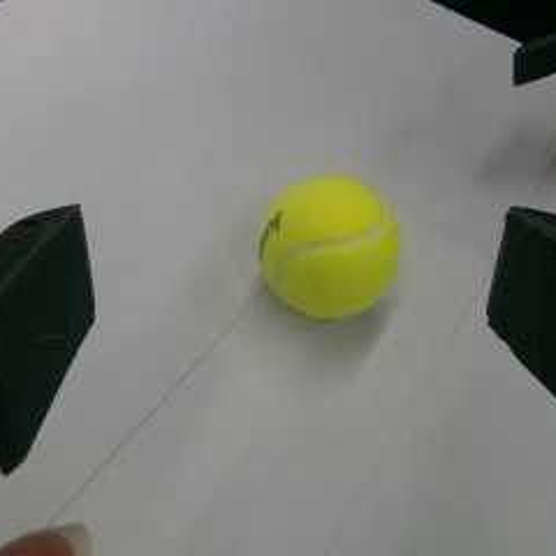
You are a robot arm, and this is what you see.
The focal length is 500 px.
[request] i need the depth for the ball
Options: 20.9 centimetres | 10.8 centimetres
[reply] 20.9 centimetres
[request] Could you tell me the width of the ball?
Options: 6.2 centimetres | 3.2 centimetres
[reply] 6.2 centimetres
